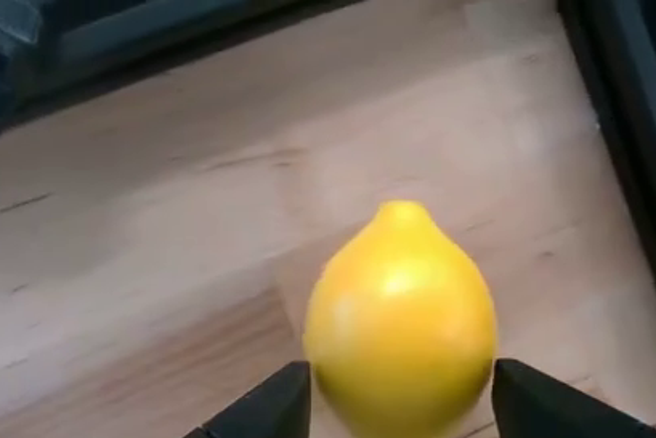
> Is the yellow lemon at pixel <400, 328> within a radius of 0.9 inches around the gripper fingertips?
yep
